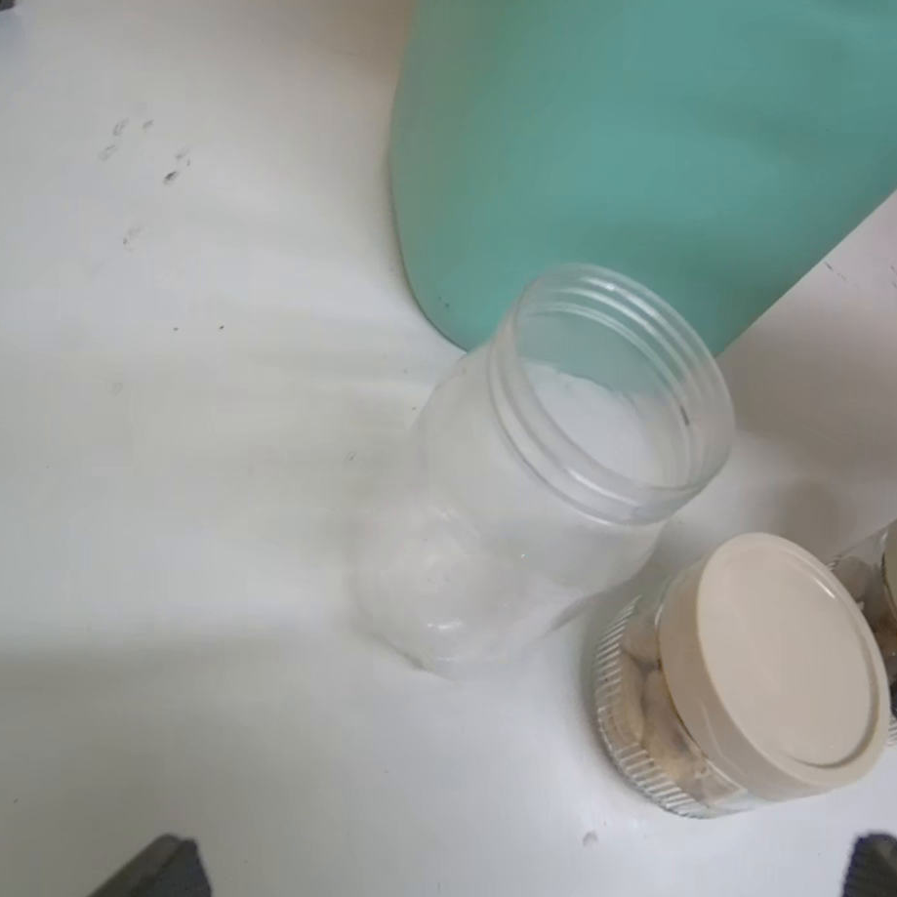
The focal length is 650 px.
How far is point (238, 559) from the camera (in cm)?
22.0
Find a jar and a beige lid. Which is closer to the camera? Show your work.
Jar: pixel (539, 517), depth ≈ 15.7 cm
Beige lid: pixel (773, 664), depth ≈ 20.7 cm
Compare the depths: 15.7 < 20.7
Closer: jar
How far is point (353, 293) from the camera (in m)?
0.29
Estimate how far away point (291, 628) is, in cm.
21.7
